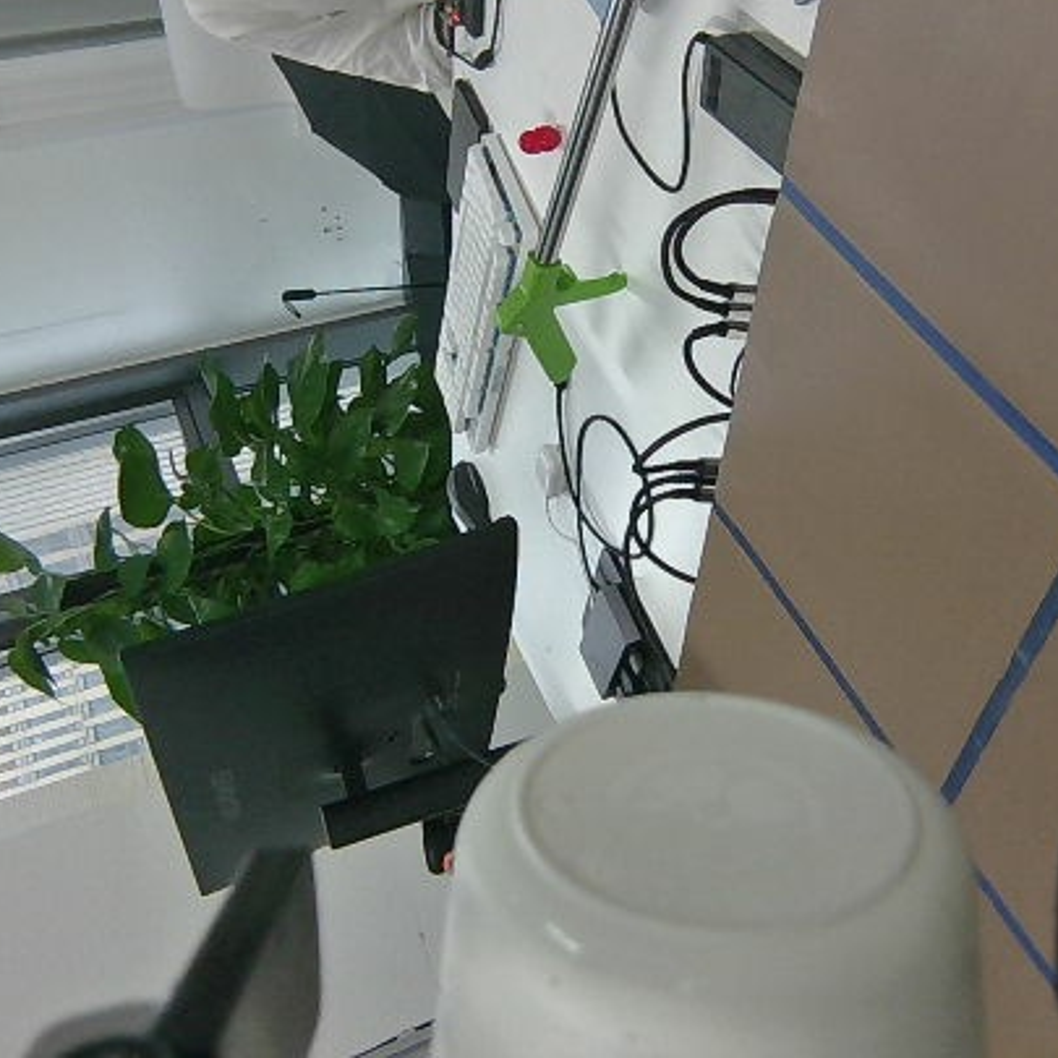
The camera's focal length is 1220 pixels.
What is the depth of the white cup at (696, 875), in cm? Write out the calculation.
Real size: about 5.4 cm
Edge pixels: (455, 875), (970, 875)
Size in pixels = 970 - 455 = 515 px
Distance from the camera = focal length * real size / size in pixels = 1220 * 5.4 / 515 = 12.8 cm
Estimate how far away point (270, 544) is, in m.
2.947
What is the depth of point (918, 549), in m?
0.589
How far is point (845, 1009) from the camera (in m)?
0.115
